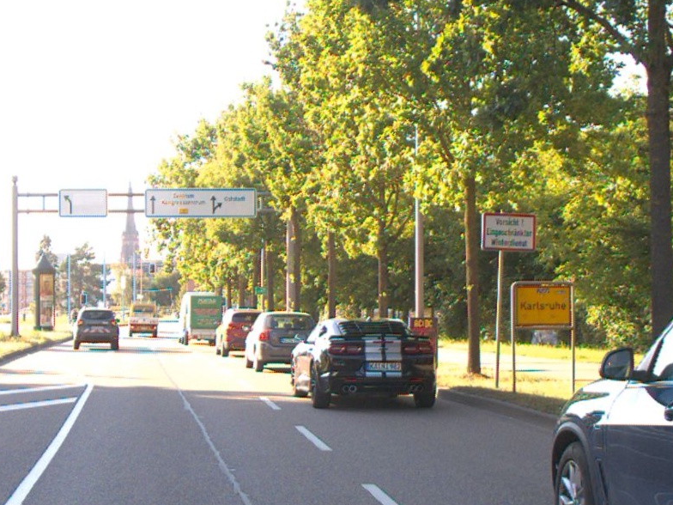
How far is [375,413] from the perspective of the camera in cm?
2026

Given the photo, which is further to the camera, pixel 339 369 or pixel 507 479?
pixel 339 369

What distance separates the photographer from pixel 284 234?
67.8 m

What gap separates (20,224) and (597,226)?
87.5ft

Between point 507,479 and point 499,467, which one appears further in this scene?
point 499,467

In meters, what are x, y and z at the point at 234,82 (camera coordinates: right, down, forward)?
(-4.18, -6.63, 56.97)

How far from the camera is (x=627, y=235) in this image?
47.8 metres

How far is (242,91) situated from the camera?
57163 millimetres

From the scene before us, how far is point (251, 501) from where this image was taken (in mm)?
11031

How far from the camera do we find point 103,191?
61.4m

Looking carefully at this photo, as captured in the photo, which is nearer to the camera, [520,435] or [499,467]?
[499,467]

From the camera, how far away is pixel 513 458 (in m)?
14.5

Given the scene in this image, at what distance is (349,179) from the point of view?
37.6 meters

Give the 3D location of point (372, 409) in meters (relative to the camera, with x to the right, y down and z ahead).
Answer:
(0.54, 2.24, 20.98)

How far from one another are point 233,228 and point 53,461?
169 feet

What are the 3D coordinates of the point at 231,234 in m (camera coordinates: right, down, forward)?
(-4.93, -0.78, 64.90)

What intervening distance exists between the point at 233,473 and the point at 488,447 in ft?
11.9

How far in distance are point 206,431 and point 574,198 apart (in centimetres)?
3674

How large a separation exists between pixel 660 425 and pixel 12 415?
44.8 feet

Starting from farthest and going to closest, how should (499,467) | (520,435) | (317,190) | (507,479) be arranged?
(317,190)
(520,435)
(499,467)
(507,479)

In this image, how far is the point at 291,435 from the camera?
16759 mm

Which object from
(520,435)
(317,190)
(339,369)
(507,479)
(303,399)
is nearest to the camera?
(507,479)

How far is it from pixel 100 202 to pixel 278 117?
16.9 metres
